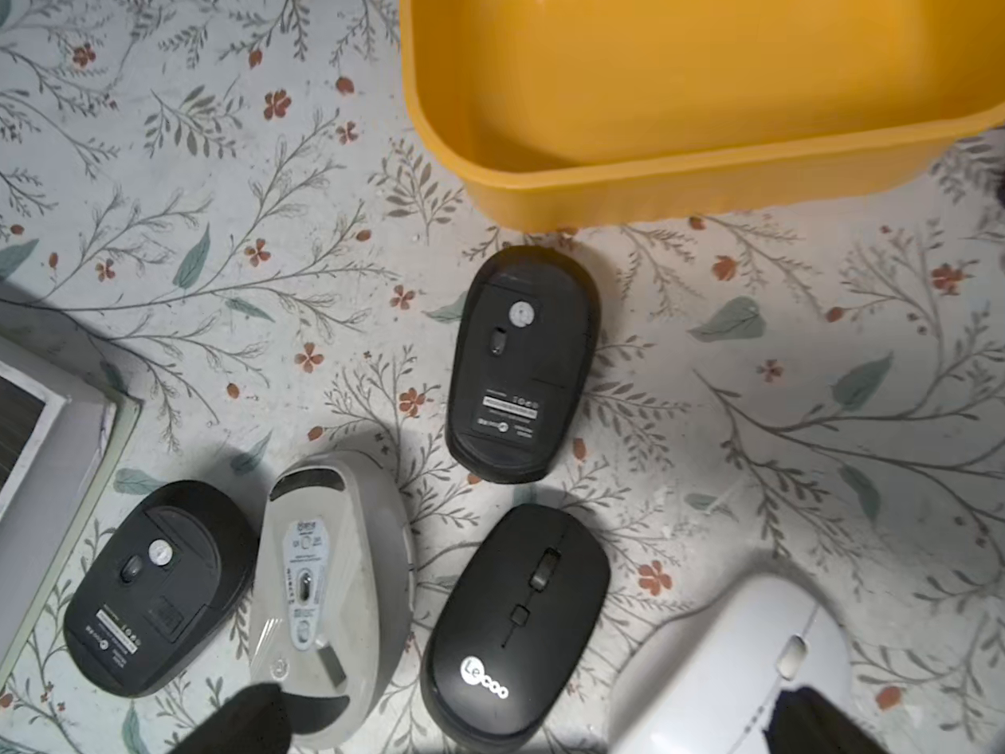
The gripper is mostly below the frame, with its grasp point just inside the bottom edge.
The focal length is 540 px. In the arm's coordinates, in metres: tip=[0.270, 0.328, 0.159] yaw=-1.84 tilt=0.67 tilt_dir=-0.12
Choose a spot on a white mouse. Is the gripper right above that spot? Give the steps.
White mouse: at (728, 720)
Going straight down, the gripper lands at: (573, 605)
Error right in the image ≈ 0.059 m
Error up in the image ≈ -0.038 m
Image right, in the arm's axes = (cos(yaw), sin(yaw)) = (cos(-1.84), sin(-1.84)) = (-0.266, -0.964)
Image up, in the arm's axes = (-sin(yaw), cos(yaw)) = (0.964, -0.266)
Move = error right · image right + error up · image up = 0.059 · (-0.266, -0.964) + (-0.038) · (0.964, -0.266) = (-0.052, -0.047) m
New position = tip + move = (0.270, 0.328) + (-0.052, -0.047) = (0.218, 0.281) m
Distance to move = √((-0.052)² + (-0.047)²) = 0.070 m
Lined up (within 0.02 m)? 0.070 ≥ 0.02, so no
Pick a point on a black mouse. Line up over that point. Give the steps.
Black mouse: at (517, 626)
Going straight down, the gripper lands at: (573, 605)
Error right in the image ≈ -0.022 m
Error up in the image ≈ -0.008 m
Image right, in the arm's axes = (cos(yaw), sin(yaw)) = (cos(-1.84), sin(-1.84)) = (-0.266, -0.964)
Image up, in the arm's axes = (-sin(yaw), cos(yaw)) = (0.964, -0.266)
Move = error right · image right + error up · image up = -0.022 · (-0.266, -0.964) + (-0.008) · (0.964, -0.266) = (-0.002, 0.023) m
New position = tip + move = (0.270, 0.328) + (-0.002, 0.023) = (0.268, 0.351) m
Distance to move = √((-0.002)² + 0.023²) = 0.023 m
Lined up to begin with (within 0.02 m)? 0.023 ≥ 0.02, so no
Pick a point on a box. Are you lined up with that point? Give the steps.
Box: at (728, 64)
Going straight down, the gripper lands at: (573, 605)
Error right in the image ≈ 0.080 m
Error up in the image ≈ 0.239 m
Image right, in the arm's axes = (cos(yaw), sin(yaw)) = (cos(-1.84), sin(-1.84)) = (-0.266, -0.964)
Image up, in the arm's axes = (-sin(yaw), cos(yaw)) = (0.964, -0.266)
Move = error right · image right + error up · image up = 0.080 · (-0.266, -0.964) + 0.239 · (0.964, -0.266) = (0.209, -0.141) m
New position = tip + move = (0.270, 0.328) + (0.209, -0.141) = (0.479, 0.187) m
Distance to move = √(0.209² + (-0.141)²) = 0.252 m
Lined up (within 0.02 m)? 0.252 ≥ 0.02, so no
